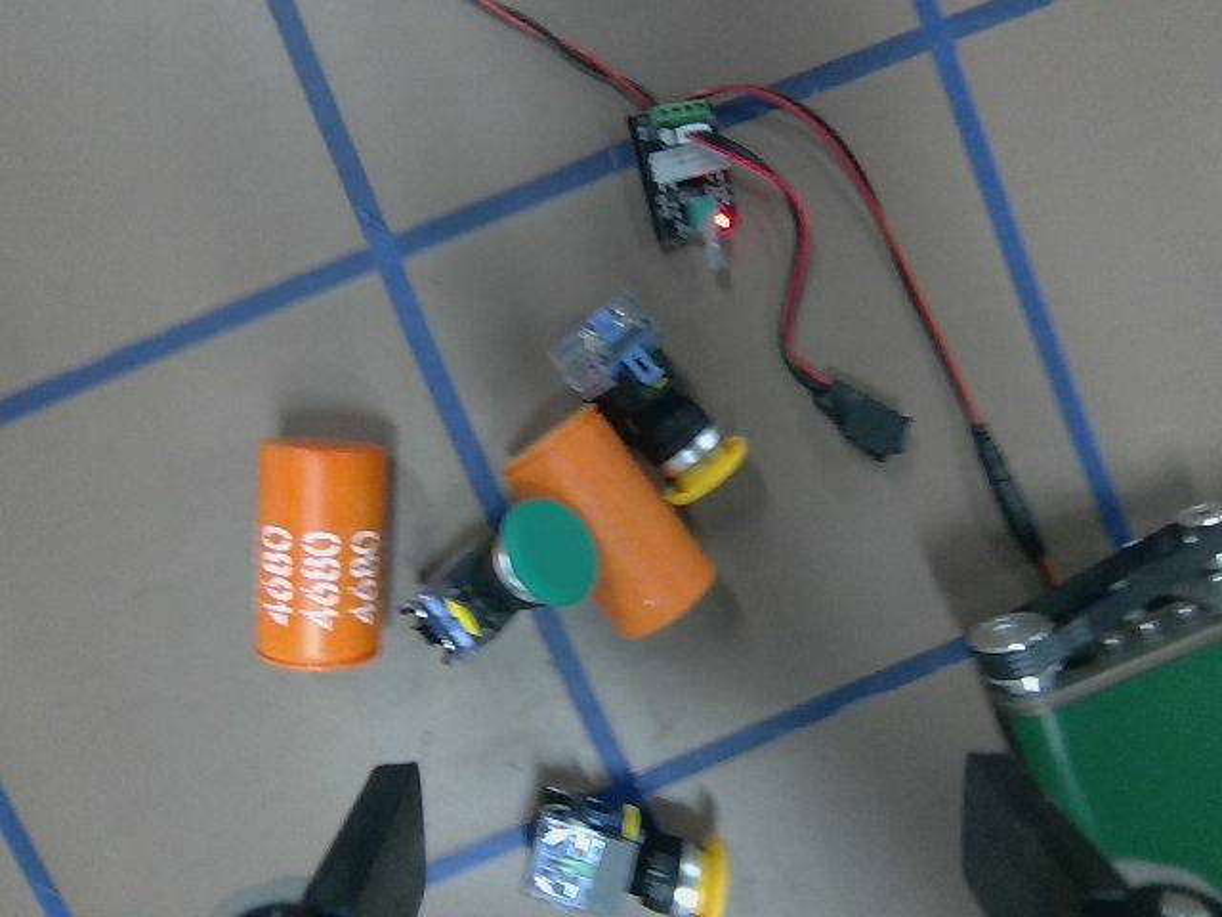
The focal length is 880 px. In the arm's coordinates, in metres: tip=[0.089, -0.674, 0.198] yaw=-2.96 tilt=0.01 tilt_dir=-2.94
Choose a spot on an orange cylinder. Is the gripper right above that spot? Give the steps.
Orange cylinder: pixel (655, 572)
Where the gripper would land: (643, 564)
Gap right in the picture ≈ 0.005 m
Gap up in the picture ≈ -0.003 m
Picture right, in the arm's axes = (cos(yaw), sin(yaw)) = (cos(-2.96), sin(-2.96)) = (-0.984, -0.181)
Picture up, in the arm's axes = (-sin(yaw), cos(yaw)) = (0.181, -0.984)
Move = gap right × picture right + gap up × picture up = 0.005 × (-0.984, -0.181) + (-0.003) × (0.181, -0.984) = (-0.005, 0.002) m
Goal = tip + move = (0.089, -0.674) + (-0.005, 0.002) = (0.084, -0.672) m
Distance to move = √((-0.005)² + 0.002²) = 0.005 m
Lined up (within 0.02 m)? 0.005 < 0.02, so yes
